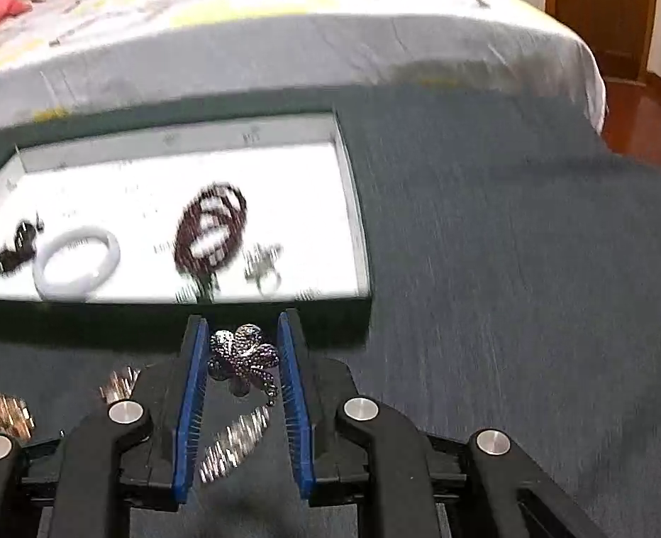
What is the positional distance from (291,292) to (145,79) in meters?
0.435

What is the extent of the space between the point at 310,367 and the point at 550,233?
25.7 centimetres

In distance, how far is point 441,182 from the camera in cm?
33.7

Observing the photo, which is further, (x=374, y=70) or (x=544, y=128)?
(x=374, y=70)

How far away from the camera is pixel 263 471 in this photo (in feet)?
0.596

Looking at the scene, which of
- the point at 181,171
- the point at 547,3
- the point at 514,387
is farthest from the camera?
the point at 547,3

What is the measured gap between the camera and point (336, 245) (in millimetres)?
282

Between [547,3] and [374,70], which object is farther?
[547,3]

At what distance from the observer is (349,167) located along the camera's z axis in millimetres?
299

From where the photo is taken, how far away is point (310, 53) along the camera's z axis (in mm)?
505

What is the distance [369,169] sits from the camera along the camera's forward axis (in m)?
0.351

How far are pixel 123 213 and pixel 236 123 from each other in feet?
0.410

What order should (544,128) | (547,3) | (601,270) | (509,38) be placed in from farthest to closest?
(547,3)
(509,38)
(544,128)
(601,270)

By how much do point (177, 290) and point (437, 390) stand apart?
0.163 meters

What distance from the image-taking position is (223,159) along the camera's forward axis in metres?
0.360

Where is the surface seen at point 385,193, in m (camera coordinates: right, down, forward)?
(0.042, -0.056, 0.326)

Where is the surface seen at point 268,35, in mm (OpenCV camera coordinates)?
(-70, -295, 492)

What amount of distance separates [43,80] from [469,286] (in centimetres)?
63.8

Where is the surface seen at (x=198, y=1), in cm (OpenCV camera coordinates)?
(-21.7, -47.4, 64.2)

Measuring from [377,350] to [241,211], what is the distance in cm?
13.7

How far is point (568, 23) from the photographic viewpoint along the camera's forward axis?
171.7 centimetres

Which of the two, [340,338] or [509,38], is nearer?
[340,338]

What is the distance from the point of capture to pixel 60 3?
111.6 cm
